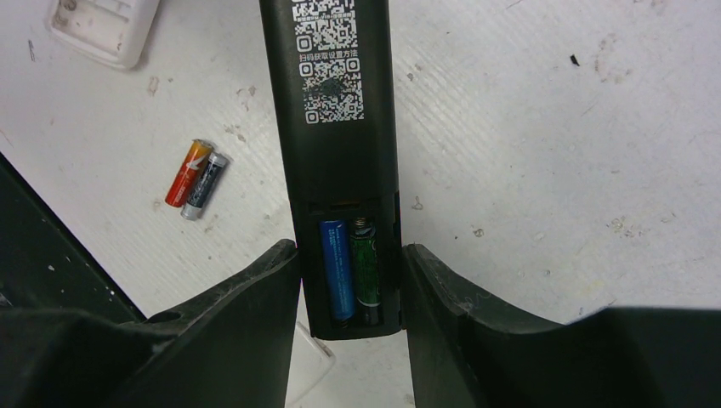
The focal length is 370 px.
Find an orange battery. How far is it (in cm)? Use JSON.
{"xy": [196, 159], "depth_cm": 21.3}
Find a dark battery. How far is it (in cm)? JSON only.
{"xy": [361, 235], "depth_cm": 13.4}
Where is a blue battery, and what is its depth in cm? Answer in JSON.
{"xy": [334, 234], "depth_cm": 13.3}
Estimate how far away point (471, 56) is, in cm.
19.8
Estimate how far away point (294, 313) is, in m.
0.129
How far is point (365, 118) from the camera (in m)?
0.119
